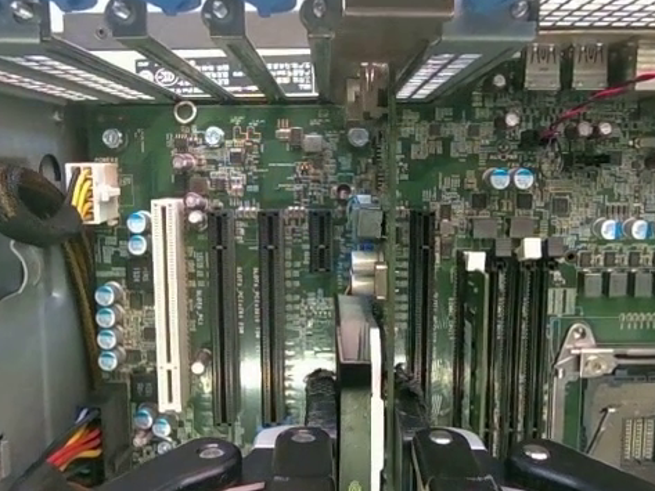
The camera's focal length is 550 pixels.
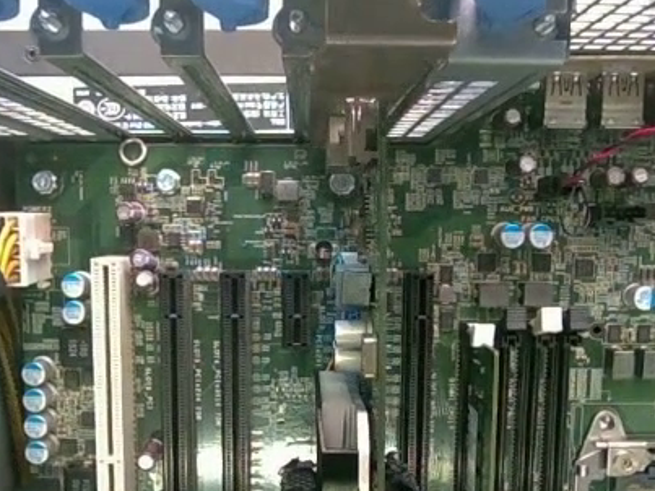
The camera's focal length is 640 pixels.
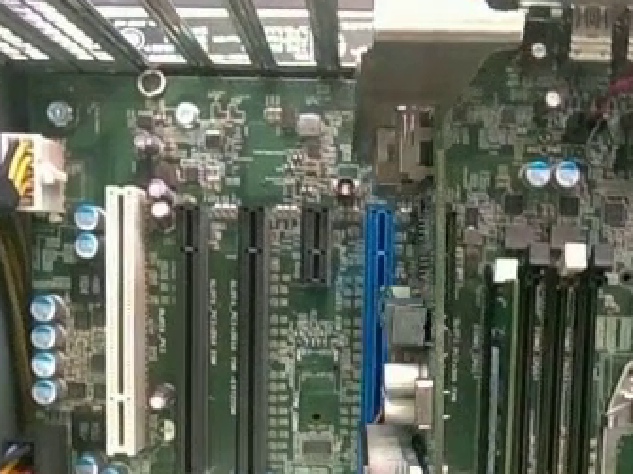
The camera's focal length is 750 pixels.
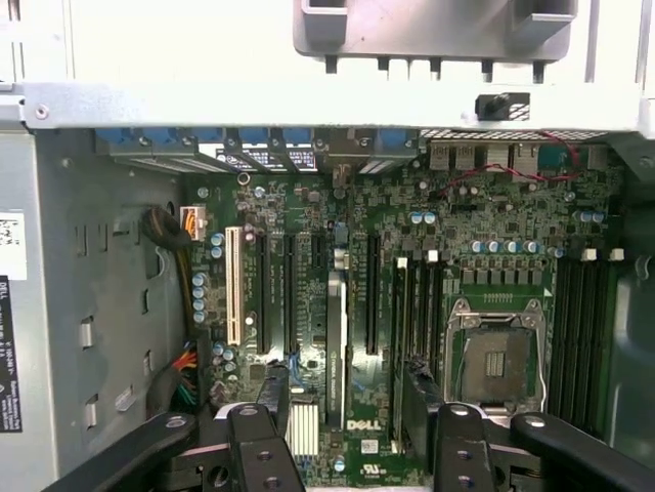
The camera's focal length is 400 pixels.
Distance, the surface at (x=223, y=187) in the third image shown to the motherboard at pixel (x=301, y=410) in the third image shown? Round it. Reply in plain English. roughly 3 in
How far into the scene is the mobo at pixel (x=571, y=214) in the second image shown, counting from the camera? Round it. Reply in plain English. Its depth is about 9 in.
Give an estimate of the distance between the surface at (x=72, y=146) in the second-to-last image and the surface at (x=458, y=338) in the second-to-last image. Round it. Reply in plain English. That's roughly 6 in.
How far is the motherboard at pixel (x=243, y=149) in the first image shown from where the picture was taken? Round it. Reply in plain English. Estimated at 9 in.
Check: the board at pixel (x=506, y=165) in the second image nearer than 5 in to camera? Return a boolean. False
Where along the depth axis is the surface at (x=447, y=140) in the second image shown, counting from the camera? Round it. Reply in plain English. About 9 in from the camera.
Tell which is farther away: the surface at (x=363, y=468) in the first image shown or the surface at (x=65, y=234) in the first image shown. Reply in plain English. The surface at (x=65, y=234) in the first image shown is further away.
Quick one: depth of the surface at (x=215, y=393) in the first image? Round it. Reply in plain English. Approximately 9 in.
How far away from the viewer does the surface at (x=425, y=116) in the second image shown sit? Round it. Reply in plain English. About 7 in.
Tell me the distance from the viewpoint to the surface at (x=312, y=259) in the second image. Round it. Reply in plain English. It's roughly 9 in from the lens.
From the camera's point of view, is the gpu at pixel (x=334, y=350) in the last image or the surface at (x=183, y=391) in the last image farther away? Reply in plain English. Farther: the surface at (x=183, y=391) in the last image
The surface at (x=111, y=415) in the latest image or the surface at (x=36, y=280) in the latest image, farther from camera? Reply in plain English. Looks like the surface at (x=111, y=415) in the latest image.
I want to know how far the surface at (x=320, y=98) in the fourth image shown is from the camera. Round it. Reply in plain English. Its depth is about 6 in.
